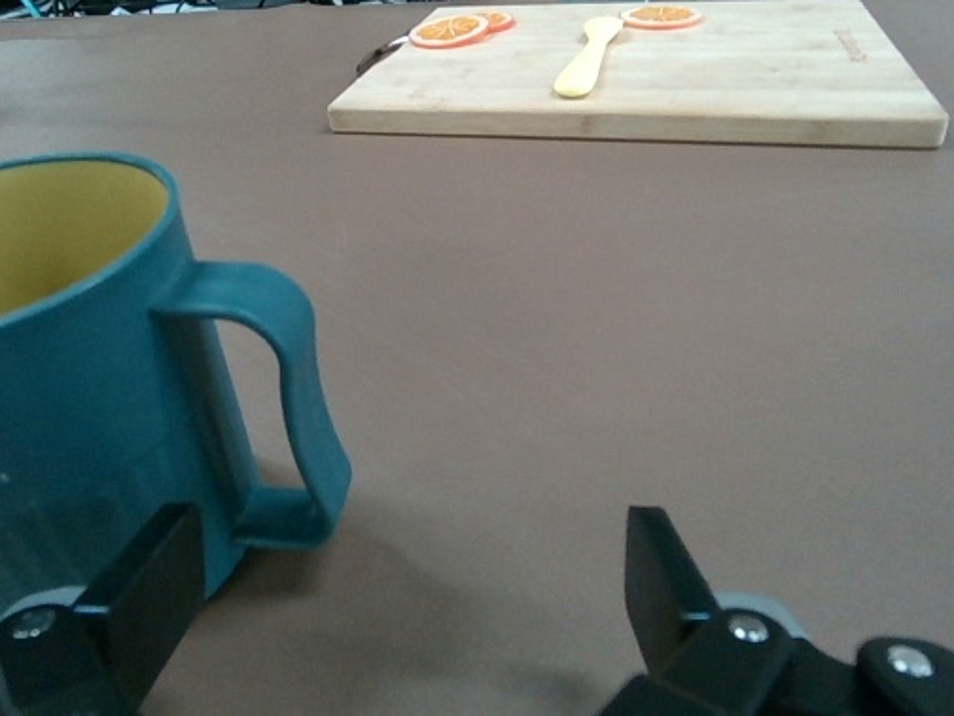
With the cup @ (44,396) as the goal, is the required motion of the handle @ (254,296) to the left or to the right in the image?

Left.

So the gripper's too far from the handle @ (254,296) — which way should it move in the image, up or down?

Up.

